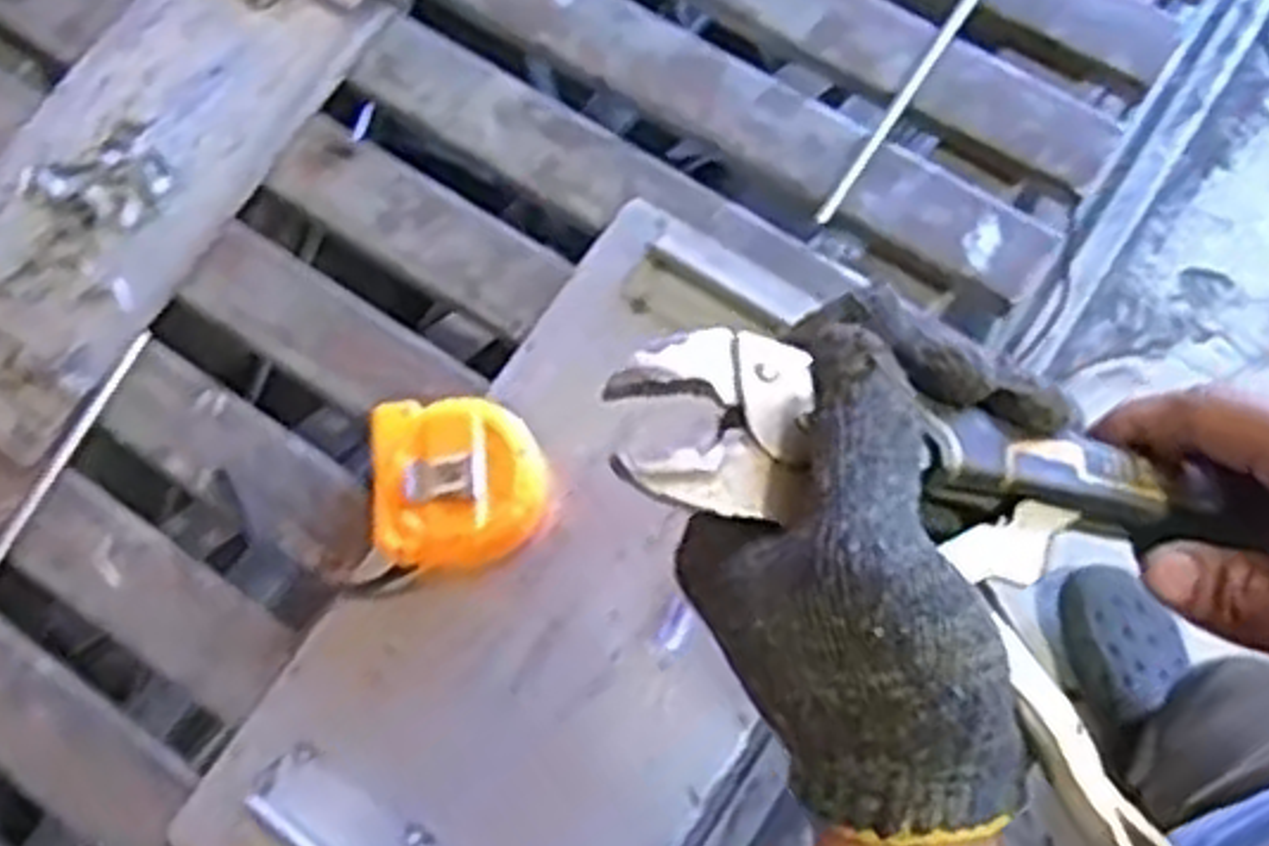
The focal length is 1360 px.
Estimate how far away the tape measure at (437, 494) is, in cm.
65.8
